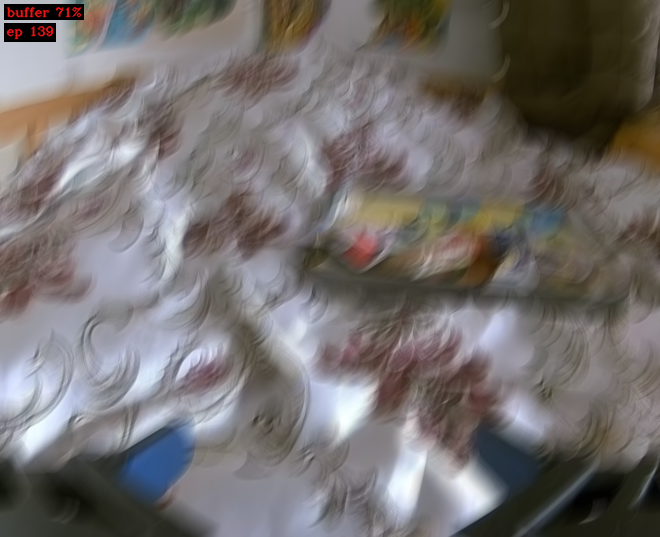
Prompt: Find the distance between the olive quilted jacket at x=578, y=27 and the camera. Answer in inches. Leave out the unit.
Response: 28.1

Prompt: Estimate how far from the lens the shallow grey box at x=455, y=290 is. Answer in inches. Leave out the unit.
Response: 16.6

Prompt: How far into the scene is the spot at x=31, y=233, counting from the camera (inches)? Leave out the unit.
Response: 15.6

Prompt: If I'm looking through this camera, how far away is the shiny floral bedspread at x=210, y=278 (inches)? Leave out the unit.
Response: 15.4

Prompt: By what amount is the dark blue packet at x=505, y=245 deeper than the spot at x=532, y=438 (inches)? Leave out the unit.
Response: 7.4

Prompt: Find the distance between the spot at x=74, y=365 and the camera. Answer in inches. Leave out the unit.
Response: 9.2

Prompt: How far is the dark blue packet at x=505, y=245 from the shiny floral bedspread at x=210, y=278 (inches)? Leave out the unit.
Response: 12.2

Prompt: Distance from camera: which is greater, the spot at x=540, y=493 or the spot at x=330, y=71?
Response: spot at x=330, y=71

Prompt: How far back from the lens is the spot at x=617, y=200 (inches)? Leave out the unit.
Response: 24.1

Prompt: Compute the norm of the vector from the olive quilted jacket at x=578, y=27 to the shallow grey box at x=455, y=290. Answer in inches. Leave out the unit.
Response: 29.0

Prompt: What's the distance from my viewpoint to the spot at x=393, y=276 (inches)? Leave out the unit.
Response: 16.9

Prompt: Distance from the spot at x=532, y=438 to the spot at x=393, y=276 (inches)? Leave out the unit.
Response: 8.3

